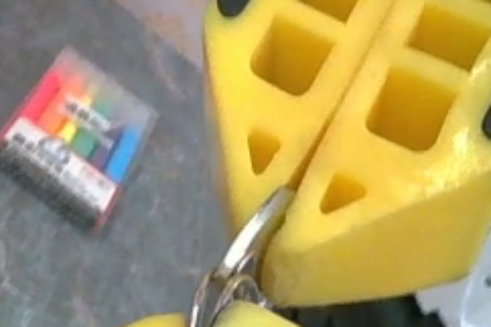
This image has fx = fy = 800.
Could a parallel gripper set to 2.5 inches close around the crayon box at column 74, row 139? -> No
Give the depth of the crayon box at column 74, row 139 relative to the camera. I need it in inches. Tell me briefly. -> Looks like 22.9 inches.
